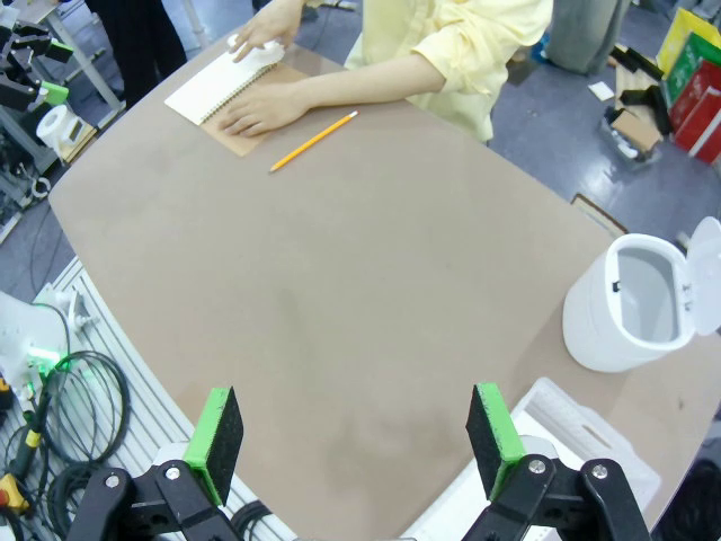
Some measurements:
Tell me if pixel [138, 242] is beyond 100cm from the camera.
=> no
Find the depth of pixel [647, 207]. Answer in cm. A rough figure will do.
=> 150cm.
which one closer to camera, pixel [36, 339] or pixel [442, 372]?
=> Pixel [442, 372] is in front.
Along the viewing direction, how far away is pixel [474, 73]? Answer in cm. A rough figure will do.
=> Roughly 60cm.
